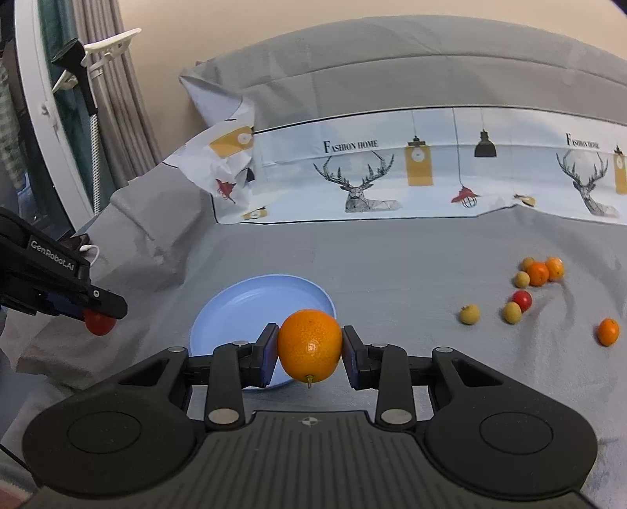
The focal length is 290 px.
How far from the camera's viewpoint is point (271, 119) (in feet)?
2.109

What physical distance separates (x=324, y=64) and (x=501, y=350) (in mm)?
650

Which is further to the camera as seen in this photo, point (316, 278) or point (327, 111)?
point (327, 111)

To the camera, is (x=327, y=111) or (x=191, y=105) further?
(x=191, y=105)

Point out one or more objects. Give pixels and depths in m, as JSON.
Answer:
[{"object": "deer-print cloth", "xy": [392, 176], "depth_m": 0.642}]

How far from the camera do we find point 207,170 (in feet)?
1.969

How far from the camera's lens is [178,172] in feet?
1.783

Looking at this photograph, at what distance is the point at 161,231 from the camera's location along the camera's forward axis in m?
0.455

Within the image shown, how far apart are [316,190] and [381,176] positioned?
0.156 meters

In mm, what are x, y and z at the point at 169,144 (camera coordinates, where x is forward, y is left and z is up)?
(969, 546, 455)

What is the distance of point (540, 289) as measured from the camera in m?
0.334

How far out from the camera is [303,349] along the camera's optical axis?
11.8 centimetres

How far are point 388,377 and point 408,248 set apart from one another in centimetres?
42.5

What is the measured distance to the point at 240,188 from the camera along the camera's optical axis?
697 mm

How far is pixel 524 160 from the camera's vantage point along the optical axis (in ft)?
1.679

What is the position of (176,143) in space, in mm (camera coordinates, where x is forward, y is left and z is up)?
(958, 507, 449)

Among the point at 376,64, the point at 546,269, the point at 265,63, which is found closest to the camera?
the point at 546,269

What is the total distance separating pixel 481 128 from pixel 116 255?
0.745 metres
